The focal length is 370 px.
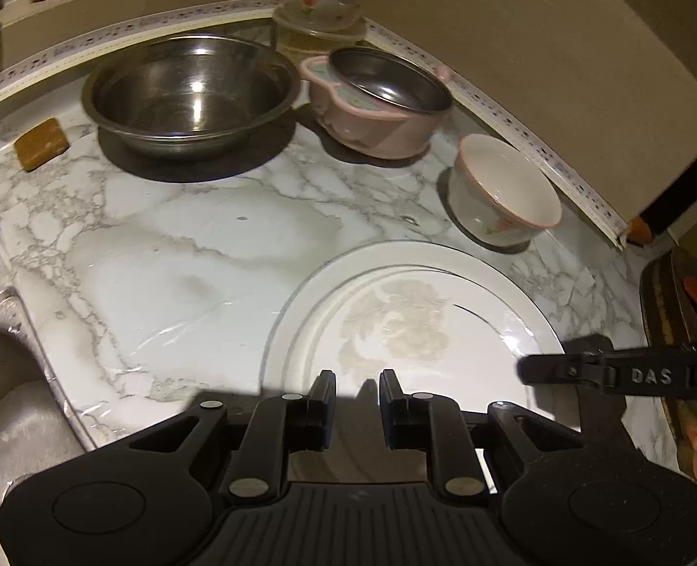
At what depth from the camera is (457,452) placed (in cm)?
7.0

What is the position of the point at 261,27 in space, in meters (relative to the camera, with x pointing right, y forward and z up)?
(-0.112, 0.374, 0.323)

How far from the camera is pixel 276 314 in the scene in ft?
0.749

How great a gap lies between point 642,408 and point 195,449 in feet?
1.403

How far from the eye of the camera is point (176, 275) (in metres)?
0.219

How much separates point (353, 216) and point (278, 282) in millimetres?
90

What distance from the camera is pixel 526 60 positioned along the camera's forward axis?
29.8cm

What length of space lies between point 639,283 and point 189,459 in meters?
0.572

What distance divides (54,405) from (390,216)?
0.941 feet

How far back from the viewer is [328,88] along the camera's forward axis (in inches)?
10.48

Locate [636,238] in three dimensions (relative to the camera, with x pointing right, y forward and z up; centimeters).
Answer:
(45.2, 44.5, 7.3)

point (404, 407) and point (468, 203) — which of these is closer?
point (404, 407)

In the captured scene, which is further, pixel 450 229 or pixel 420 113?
pixel 450 229

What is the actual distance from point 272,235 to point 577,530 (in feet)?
0.814

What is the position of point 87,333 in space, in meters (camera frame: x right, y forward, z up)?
(-0.159, 0.181, -0.030)

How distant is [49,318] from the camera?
17.5 cm

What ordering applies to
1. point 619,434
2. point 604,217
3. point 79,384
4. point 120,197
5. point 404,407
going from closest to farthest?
point 404,407 < point 79,384 < point 120,197 < point 619,434 < point 604,217

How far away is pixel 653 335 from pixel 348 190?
0.410m

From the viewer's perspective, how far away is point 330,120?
11.54 inches

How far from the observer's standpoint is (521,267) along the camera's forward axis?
326 millimetres

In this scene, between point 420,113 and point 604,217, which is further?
point 604,217

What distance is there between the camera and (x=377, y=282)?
0.208 meters

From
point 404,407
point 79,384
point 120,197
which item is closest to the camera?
point 404,407
